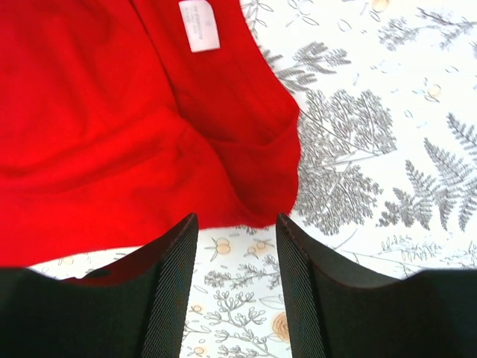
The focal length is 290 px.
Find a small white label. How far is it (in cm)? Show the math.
Position in the image: (197, 11)
Endpoints: (185, 28), (215, 20)
Apparent span = sqrt((215 - 185)**2 + (28 - 20)**2) = 31 px
Physical span ~ 1.7 cm
Depth = focal length * physical span / apparent span = 290 * 1.7 / 31 = 15.9 cm
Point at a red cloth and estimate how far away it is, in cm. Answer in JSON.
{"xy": [131, 132], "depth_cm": 19.0}
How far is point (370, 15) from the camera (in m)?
0.17
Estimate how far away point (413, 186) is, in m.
0.21
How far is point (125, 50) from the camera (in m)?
0.17
